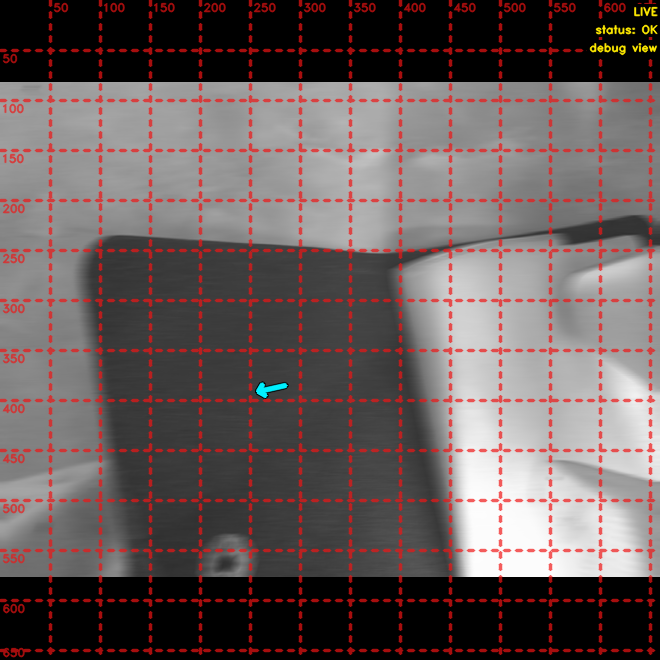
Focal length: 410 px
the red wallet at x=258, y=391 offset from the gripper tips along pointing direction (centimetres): 1.1
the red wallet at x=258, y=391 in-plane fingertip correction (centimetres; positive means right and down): -1.9, -1.0
